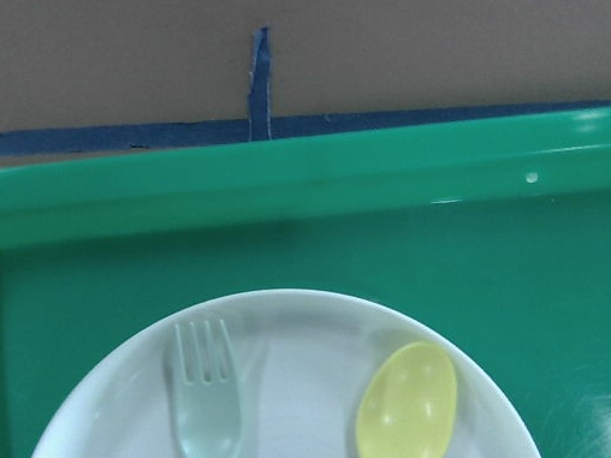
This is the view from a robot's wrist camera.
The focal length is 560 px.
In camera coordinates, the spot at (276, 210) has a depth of 21.5cm.
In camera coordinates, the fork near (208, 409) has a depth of 21.0cm.
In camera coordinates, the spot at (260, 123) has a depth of 22.6cm.
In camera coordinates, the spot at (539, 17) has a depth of 22.3cm.
